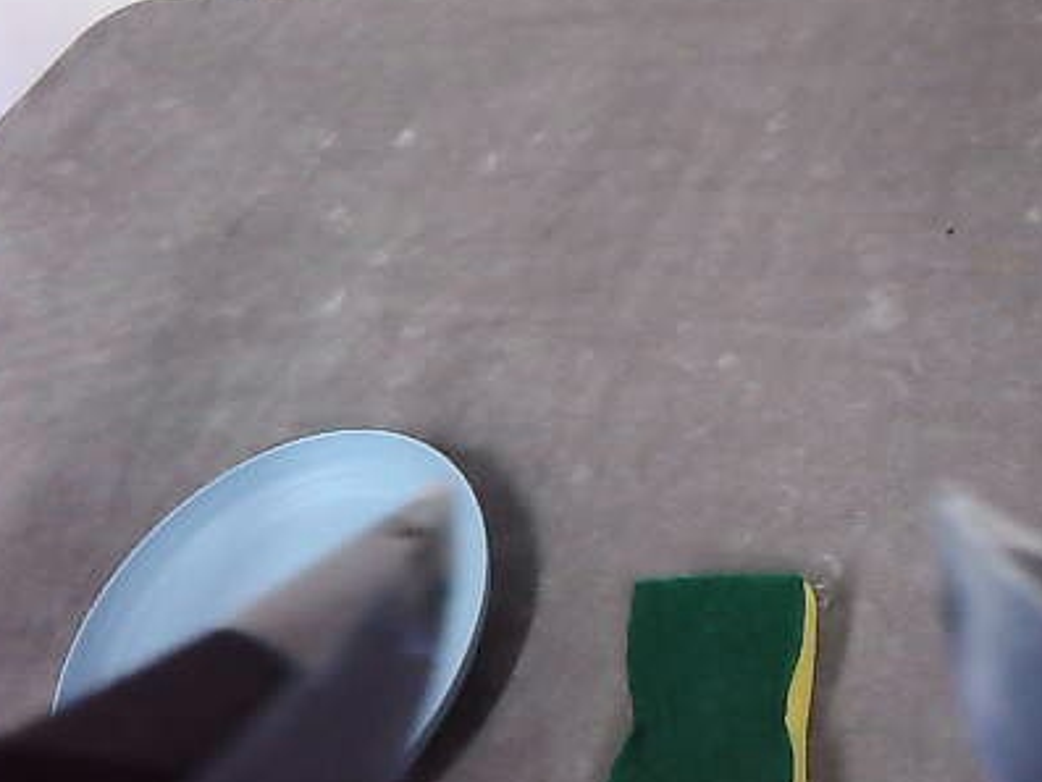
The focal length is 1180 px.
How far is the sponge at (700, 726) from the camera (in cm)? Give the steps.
Physical size ≈ 6.4 cm
Edge pixels: (630, 723), (811, 731)
Size in the image = √((811 - 630)² + (731 - 723)²) = 181 px
Depth = focal length · physical size / size in the image = 1180 · 6.4 / 181 = 41.7 cm
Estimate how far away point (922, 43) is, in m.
0.660
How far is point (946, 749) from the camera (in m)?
0.403
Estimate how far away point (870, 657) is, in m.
0.434
